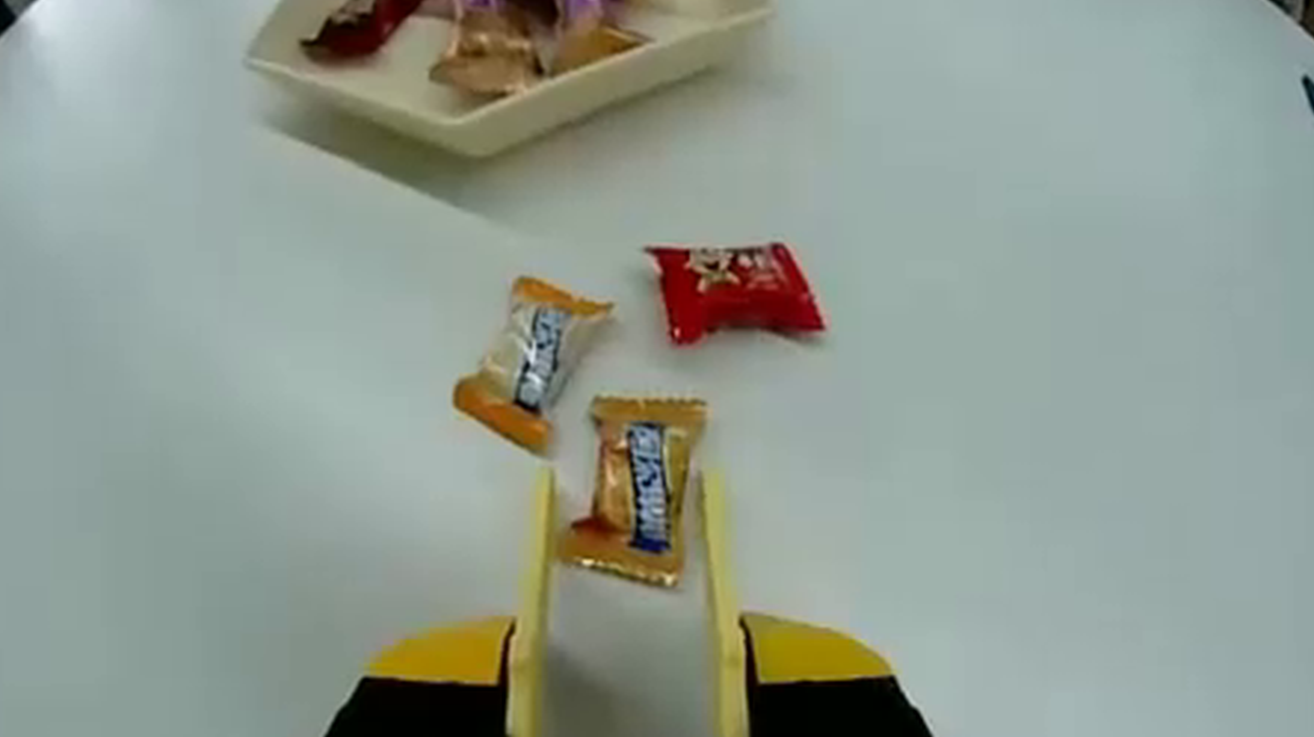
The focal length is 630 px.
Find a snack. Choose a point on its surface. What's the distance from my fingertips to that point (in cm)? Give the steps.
Where the fingertips would meet: at (682, 585), depth ≈ 12.8 cm
Snack: at (548, 330), depth ≈ 15.7 cm
Forward = object depth − fingertip depth = 15.7 − 12.8 = 2.9 cm
Right of the fingertips ≈ -3.2 cm
Down from the fingertips ≈ -5.5 cm
Straight-line distance = √(forward² + right² + down²) = √(2.9² + (-3.2)² + (-5.5)²) = 7.0 cm
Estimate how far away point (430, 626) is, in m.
0.128
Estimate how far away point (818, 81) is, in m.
0.216
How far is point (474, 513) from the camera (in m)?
0.141
